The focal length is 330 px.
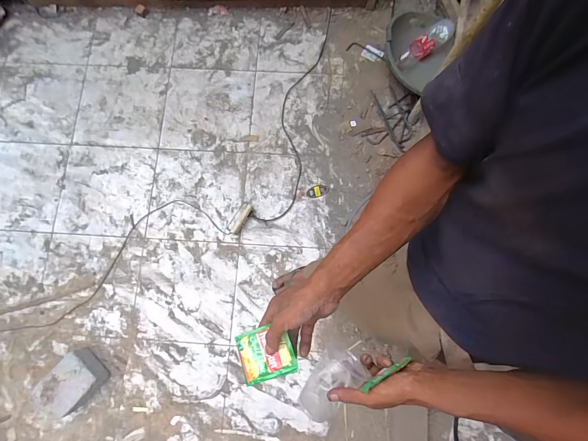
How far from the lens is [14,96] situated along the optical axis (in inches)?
60.60

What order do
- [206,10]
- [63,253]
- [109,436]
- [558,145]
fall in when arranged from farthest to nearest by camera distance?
[206,10]
[63,253]
[109,436]
[558,145]

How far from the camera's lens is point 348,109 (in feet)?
4.817

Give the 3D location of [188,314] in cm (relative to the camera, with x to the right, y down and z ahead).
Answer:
(-41.4, 36.7, 130.5)

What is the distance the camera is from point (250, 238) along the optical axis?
1.361 metres

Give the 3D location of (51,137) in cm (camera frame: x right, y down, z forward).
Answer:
(-108.2, -37.1, 148.0)

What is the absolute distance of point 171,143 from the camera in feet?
4.786

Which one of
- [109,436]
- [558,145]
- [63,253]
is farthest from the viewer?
[63,253]

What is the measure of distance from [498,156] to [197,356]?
4.138ft

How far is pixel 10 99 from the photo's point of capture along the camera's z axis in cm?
153.7

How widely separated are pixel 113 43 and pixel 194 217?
0.960m

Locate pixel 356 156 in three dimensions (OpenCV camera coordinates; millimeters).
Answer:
(267, -275, 1427)

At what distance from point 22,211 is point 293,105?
4.120 feet

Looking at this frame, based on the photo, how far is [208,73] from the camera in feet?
5.012

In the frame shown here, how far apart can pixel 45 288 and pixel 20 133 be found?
71.9cm

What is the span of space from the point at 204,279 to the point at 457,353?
3.336 ft

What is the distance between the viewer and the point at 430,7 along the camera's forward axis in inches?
62.84

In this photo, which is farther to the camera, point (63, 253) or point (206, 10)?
point (206, 10)

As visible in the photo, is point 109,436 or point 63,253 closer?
point 109,436

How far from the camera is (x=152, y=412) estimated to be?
1235mm

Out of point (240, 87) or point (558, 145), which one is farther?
point (240, 87)

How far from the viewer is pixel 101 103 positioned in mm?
1520

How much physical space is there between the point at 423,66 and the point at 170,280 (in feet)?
4.725
